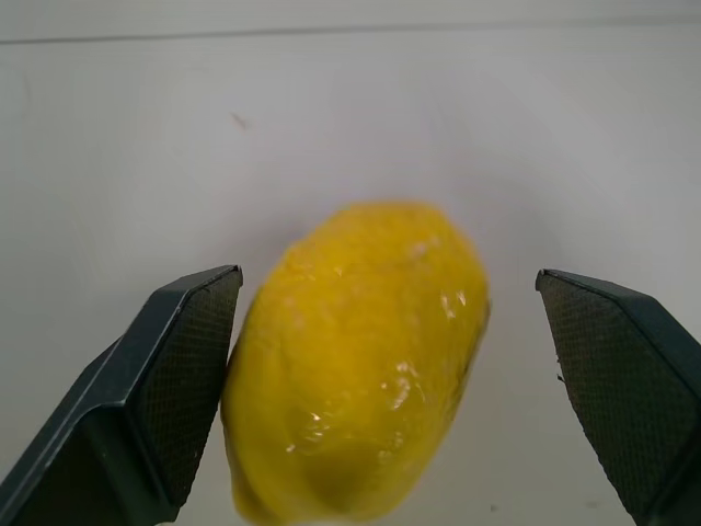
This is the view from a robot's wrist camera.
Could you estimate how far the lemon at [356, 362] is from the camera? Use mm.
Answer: About 69mm
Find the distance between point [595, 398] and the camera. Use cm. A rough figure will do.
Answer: About 8cm
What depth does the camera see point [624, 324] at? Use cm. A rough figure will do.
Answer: About 7cm
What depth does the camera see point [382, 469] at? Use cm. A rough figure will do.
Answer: About 7cm
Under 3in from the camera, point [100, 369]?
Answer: Yes
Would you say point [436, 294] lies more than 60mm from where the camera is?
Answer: Yes
